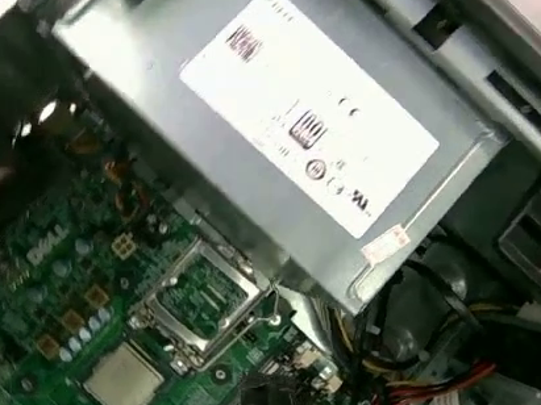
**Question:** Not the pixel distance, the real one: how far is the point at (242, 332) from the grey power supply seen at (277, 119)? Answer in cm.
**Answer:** 16.6 centimetres

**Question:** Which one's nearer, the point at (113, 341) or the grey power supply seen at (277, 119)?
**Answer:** The grey power supply seen at (277, 119)

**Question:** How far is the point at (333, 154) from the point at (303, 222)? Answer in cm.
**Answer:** 2.4 centimetres

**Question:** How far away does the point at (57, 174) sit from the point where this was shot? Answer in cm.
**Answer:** 28.3 centimetres

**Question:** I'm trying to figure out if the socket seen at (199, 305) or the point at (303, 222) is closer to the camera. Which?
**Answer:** The point at (303, 222)

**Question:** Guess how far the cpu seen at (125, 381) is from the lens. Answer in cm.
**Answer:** 28.2 centimetres

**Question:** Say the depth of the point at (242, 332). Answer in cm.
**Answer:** 29.8 centimetres

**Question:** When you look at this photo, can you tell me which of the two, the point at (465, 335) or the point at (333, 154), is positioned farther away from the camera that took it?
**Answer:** The point at (465, 335)

